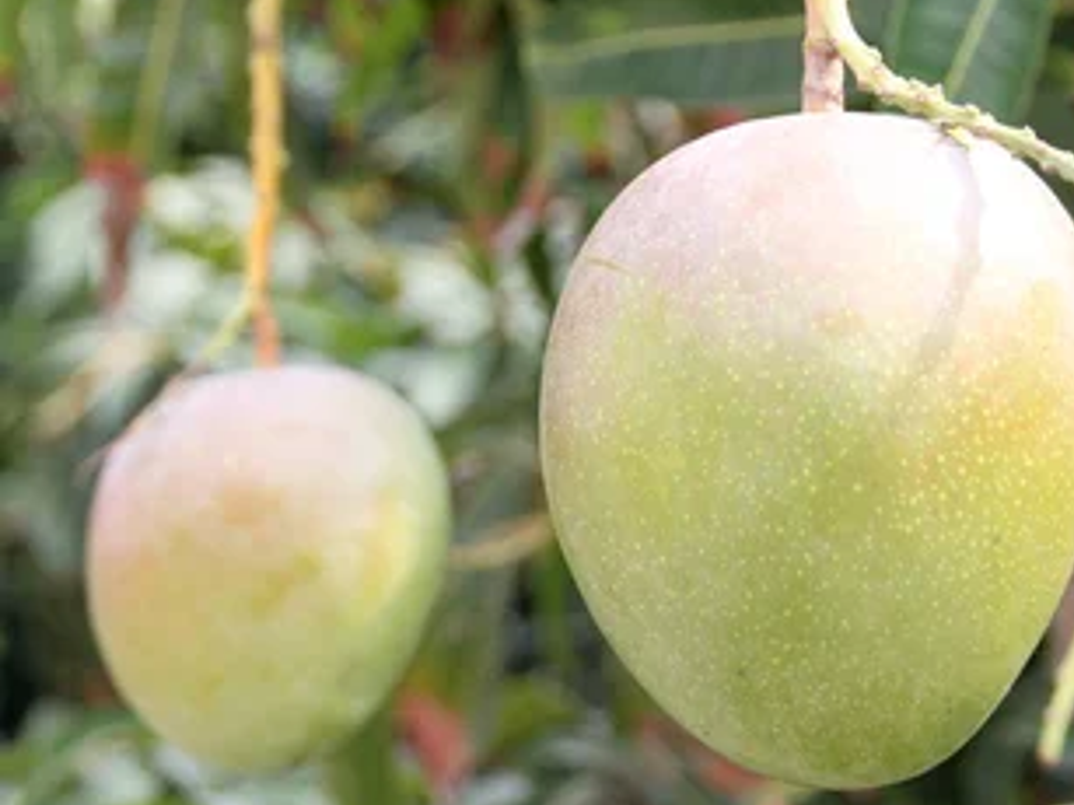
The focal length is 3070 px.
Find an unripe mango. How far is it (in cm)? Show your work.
Position in the image: (830, 439)
Opposite edges: (809, 782), (844, 117)
Span in pixels = √((844 − 809)² + (782 − 117)²) = 666 px
Real span ≈ 11.0 cm
Depth = focal length × real span ÷ span in pixels = 3070 × 11.0 ÷ 666 = 50.7 cm
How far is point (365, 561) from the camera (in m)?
0.647
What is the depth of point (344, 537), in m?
0.643
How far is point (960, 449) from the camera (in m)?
0.505
